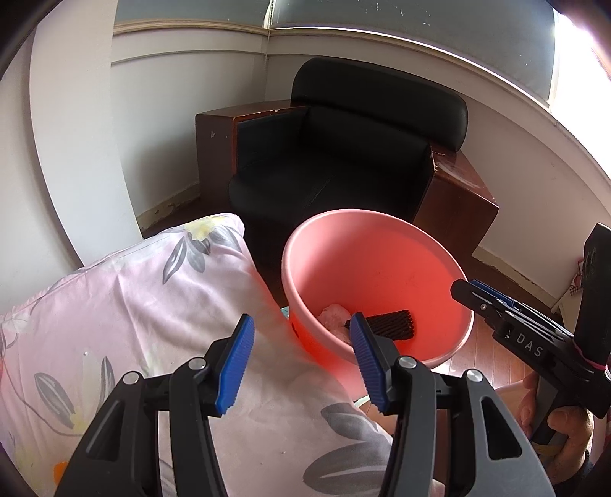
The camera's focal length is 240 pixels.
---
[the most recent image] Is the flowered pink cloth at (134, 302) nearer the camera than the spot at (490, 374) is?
yes
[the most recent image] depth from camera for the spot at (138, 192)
Its depth is about 87.9cm.
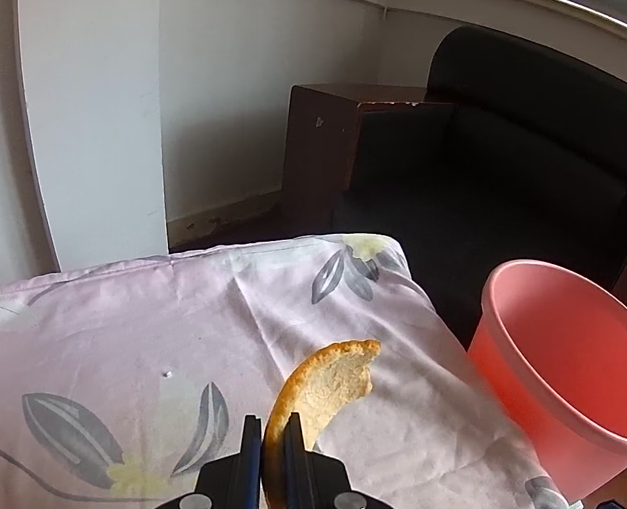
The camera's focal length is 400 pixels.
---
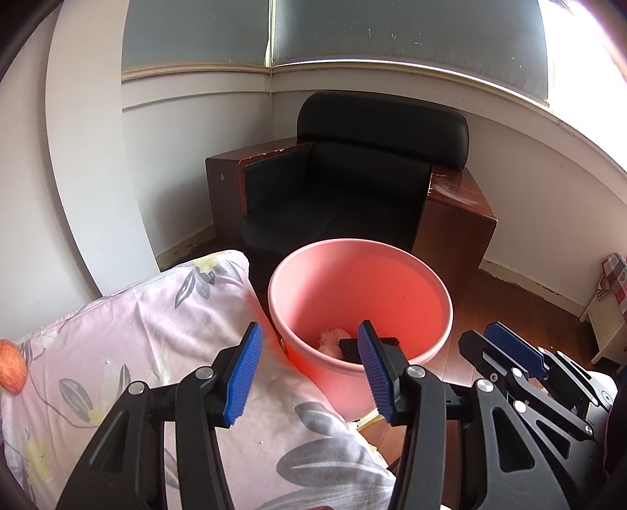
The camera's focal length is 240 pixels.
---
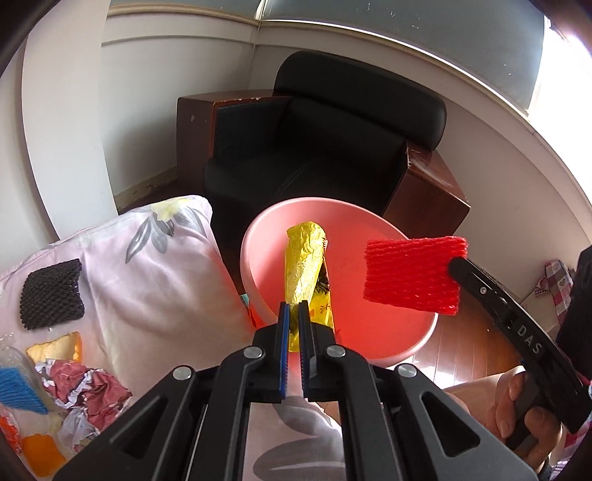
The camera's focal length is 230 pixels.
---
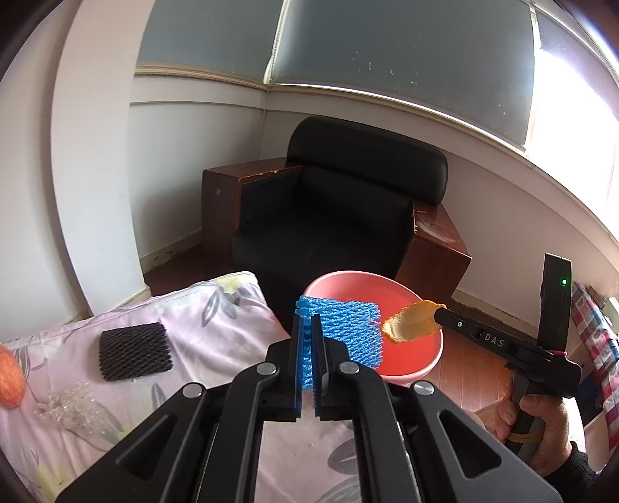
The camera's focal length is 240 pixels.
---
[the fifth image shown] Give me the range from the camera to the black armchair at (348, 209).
Estimated at 105.7cm.
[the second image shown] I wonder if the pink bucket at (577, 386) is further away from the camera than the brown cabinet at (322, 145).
no
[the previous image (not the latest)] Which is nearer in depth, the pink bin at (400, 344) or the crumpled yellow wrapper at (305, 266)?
The crumpled yellow wrapper, I think.
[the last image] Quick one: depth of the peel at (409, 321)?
It's roughly 25.0cm from the lens.
